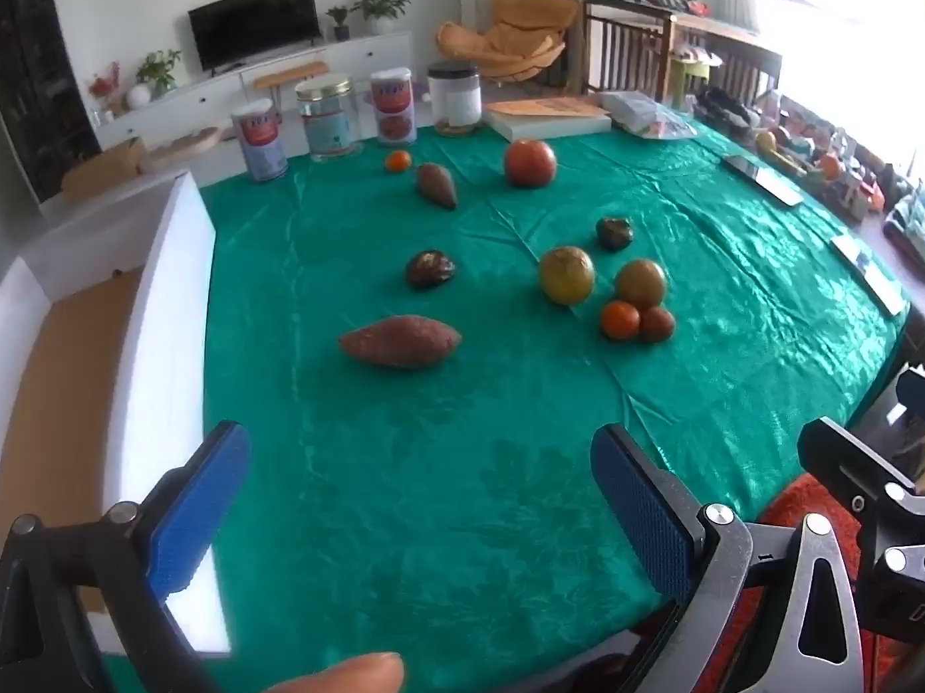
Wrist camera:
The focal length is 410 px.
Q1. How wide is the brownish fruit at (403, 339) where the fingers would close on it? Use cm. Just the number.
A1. 3.9

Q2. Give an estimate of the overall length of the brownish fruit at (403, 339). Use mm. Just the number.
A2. 94

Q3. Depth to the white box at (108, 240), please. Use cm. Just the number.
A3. 41.3

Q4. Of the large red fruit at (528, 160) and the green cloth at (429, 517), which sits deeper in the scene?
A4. large red fruit

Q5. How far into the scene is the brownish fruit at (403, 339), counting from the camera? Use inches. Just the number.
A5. 11.7

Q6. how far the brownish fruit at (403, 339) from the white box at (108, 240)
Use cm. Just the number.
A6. 42.1

